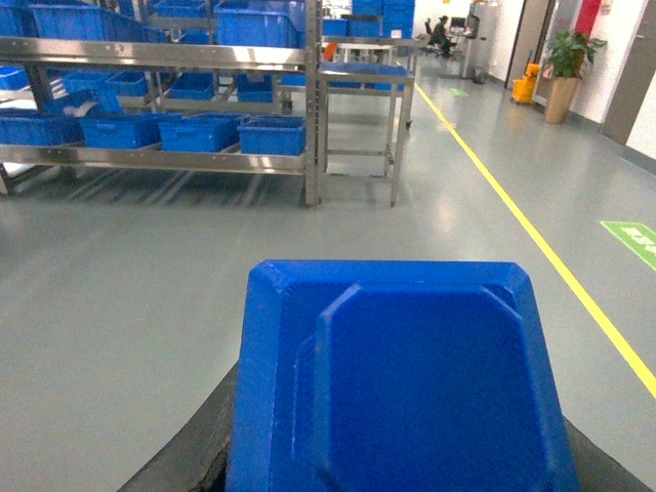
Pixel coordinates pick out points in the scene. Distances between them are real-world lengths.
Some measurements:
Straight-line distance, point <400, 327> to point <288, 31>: 2.35 m.
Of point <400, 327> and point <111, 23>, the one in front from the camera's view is point <400, 327>.
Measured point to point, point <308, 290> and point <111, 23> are 2.59 m apart.
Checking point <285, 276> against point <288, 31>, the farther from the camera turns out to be point <288, 31>.
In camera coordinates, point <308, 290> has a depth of 0.06 m.
